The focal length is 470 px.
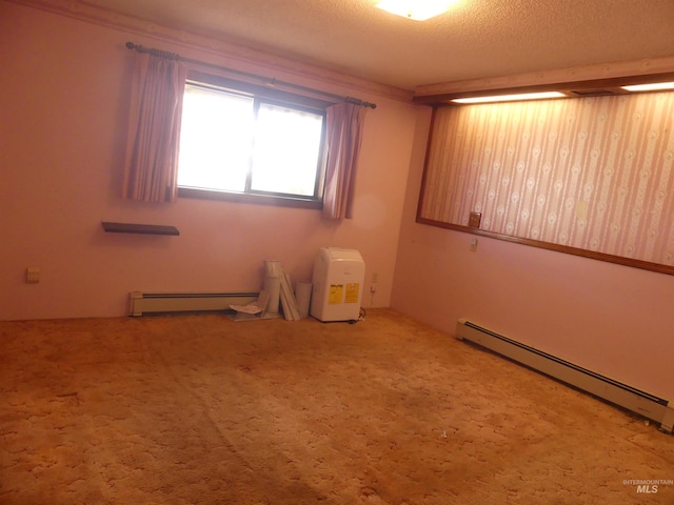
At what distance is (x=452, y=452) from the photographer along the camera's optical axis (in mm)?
2543

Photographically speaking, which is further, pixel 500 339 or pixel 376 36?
pixel 500 339

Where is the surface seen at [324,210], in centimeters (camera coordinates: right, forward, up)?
(-12, 480, 42)

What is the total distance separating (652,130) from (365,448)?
295cm

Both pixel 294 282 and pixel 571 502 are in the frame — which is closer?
pixel 571 502

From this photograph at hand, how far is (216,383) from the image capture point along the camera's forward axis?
2994 millimetres

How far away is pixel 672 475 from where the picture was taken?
8.55ft

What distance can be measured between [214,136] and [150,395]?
8.05 feet

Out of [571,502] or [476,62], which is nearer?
[571,502]

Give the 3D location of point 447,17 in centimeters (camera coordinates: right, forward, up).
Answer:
(68, 291, 146)

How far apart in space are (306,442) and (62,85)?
10.4ft

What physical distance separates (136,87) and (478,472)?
3583 millimetres

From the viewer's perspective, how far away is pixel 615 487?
7.92 ft

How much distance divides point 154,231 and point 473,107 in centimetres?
320

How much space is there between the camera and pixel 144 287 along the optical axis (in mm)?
4078

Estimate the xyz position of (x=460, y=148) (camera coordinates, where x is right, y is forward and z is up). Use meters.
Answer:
(1.25, 4.75, 1.05)

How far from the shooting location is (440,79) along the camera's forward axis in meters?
4.50

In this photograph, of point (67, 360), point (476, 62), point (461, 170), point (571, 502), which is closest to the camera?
point (571, 502)

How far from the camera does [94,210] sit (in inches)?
150

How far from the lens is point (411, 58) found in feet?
12.8

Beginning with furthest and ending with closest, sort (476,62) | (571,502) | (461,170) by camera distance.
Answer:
(461,170), (476,62), (571,502)

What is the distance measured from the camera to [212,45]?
159 inches

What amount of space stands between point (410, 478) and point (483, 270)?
259 cm
